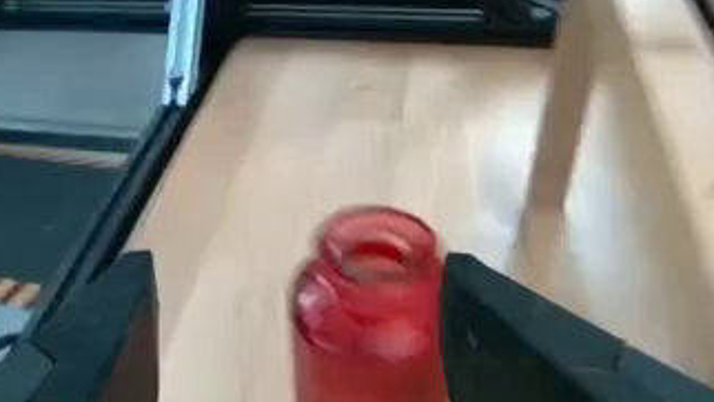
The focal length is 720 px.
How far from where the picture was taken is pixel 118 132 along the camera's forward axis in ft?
6.33

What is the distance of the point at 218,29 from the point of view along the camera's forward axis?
1.832 feet

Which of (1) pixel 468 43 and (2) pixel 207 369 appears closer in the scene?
(2) pixel 207 369

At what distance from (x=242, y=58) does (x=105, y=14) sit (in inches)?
5.39

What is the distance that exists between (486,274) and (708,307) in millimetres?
78

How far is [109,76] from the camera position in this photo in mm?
2171

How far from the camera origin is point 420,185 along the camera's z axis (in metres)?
0.44

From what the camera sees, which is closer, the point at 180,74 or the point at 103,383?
the point at 103,383

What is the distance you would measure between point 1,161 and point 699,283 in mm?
1963

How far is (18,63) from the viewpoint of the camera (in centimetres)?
224.0

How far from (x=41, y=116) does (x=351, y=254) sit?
202.5 cm

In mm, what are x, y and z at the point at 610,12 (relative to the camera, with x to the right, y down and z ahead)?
(82, -63, 253)

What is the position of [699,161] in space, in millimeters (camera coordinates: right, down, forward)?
(77, -9, 180)

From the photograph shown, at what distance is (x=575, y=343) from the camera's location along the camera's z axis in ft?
0.27

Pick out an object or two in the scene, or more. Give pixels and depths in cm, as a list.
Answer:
- red vase (373, 369): 20.8 cm

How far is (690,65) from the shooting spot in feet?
0.69

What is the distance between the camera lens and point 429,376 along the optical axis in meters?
0.22

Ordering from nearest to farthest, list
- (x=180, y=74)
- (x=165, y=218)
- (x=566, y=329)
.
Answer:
(x=566, y=329)
(x=165, y=218)
(x=180, y=74)
